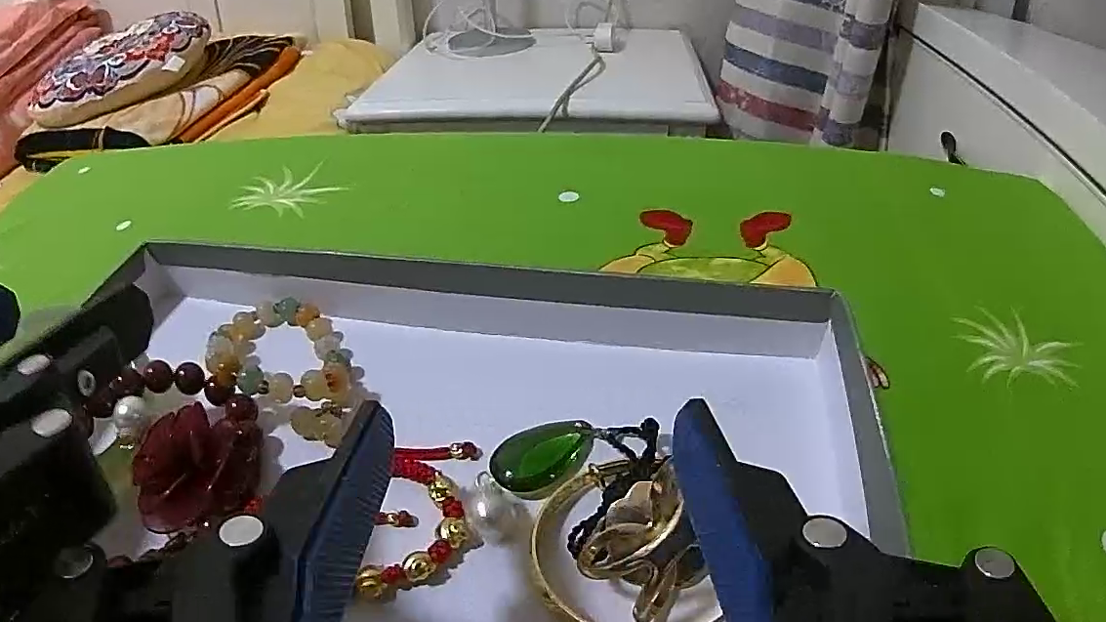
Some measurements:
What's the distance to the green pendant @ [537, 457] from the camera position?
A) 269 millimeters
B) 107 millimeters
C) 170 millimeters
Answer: C
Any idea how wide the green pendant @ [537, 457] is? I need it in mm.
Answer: 19 millimeters
